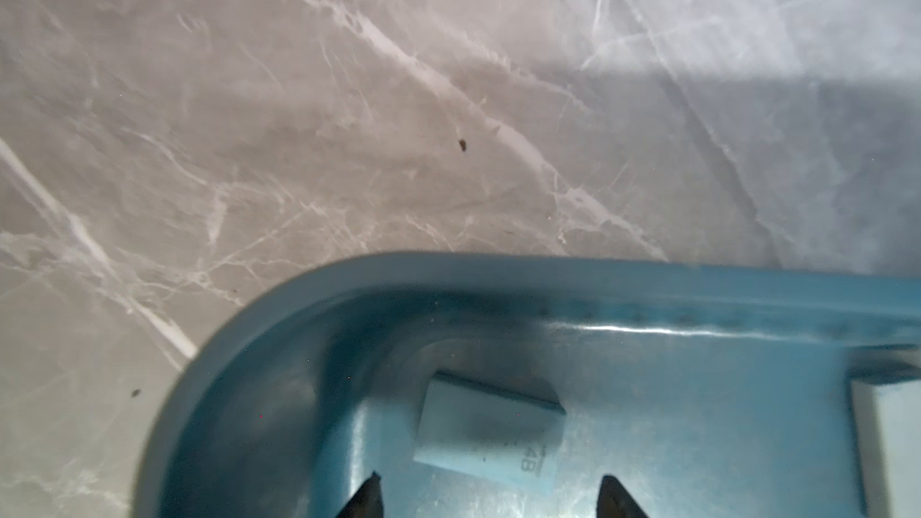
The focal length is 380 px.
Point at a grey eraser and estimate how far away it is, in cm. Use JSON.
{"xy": [911, 455], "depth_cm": 11.2}
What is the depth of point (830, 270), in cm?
12.3
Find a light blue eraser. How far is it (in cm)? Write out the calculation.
Pixel: (488, 426)
Opposite edges: (421, 415), (558, 451)
Size in pixels = sqrt((558 - 421)^2 + (451 - 415)^2) = 142 px
True size ≈ 4.3 cm
Depth = focal length * true size / size in pixels = 380 * 4.3 / 142 = 11.5 cm
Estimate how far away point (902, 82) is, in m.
0.121
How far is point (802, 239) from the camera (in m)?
0.122
